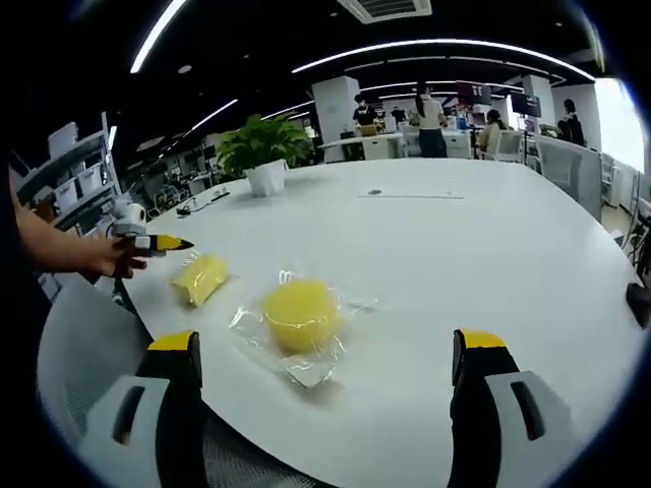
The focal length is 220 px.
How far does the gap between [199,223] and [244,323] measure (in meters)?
0.663

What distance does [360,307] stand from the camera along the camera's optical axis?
243mm

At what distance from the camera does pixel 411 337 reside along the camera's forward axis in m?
0.190

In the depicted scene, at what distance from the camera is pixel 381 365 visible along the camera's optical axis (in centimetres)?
17.0

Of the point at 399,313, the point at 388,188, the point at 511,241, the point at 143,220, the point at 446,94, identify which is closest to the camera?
the point at 399,313

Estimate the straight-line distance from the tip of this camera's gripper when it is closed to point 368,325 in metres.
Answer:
0.101

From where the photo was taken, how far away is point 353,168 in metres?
1.029

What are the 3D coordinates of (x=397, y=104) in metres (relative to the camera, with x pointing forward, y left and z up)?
(5.083, -2.036, 3.977)

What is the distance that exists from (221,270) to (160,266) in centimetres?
31.4

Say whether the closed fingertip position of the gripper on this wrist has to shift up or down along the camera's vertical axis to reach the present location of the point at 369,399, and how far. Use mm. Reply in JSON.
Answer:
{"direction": "down", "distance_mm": 79}

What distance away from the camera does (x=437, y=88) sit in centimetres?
422.3

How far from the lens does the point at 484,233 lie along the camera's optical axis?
12.40 inches

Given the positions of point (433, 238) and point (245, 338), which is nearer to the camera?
point (245, 338)

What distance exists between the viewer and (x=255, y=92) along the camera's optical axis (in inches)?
167.21

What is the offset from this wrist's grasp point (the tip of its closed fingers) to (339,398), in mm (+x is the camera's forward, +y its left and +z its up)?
(21, 1, -81)

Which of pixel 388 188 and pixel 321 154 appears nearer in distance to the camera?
pixel 388 188

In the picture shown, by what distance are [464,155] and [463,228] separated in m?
3.062

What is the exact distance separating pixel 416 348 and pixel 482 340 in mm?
119

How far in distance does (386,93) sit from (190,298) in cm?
666.5

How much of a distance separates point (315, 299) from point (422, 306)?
12.2 centimetres

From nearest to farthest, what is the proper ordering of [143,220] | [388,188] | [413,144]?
[143,220]
[388,188]
[413,144]

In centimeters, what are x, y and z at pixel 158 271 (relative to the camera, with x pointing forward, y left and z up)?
(43.9, 45.3, -8.4)

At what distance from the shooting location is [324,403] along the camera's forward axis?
14.6cm

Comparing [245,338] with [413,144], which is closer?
[245,338]

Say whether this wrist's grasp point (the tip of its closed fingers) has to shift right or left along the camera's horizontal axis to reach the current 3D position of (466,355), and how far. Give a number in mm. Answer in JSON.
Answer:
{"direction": "right", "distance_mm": 49}

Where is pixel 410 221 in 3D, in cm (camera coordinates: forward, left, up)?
(41.1, -16.9, 4.0)

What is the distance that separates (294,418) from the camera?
0.443ft
